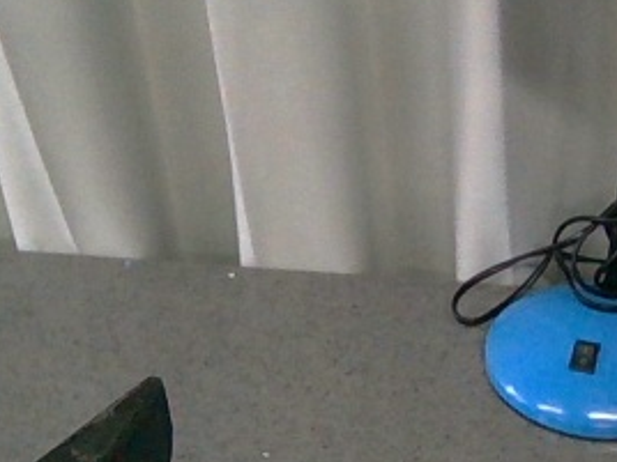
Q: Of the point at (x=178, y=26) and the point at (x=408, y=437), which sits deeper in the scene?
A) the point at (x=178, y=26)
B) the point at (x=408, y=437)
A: A
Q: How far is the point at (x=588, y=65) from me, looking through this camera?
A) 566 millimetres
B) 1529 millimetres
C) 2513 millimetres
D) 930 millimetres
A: A
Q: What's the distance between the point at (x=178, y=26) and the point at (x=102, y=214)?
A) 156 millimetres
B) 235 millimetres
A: A
